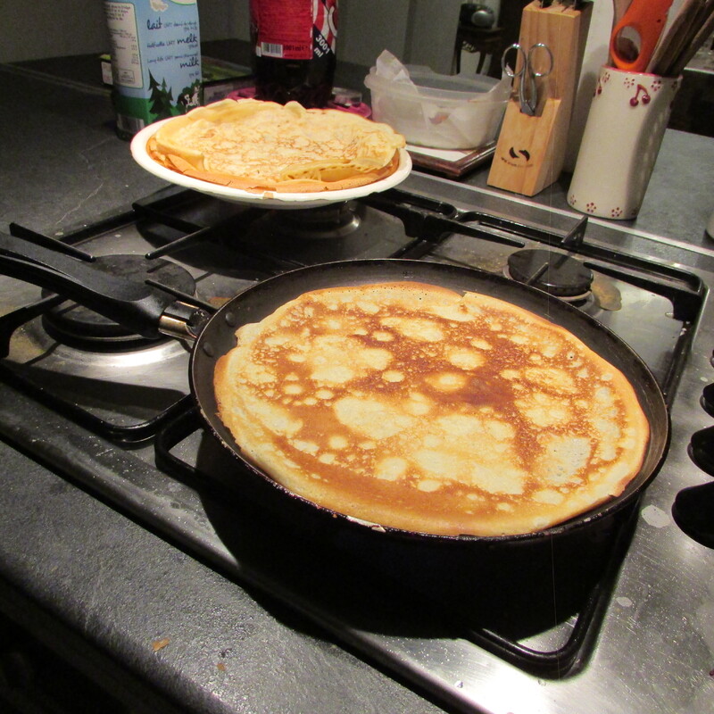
The white plate length? Roughly is fine.
228 millimeters

The stove burner cap at (x=102, y=327) or the ceramic utensil holder, which one's closer?
the stove burner cap

What's the biggest dimension of the ceramic utensil holder? Roughly is fine.
146 millimeters

which is nearer, the white plate or the plastic food container
the white plate

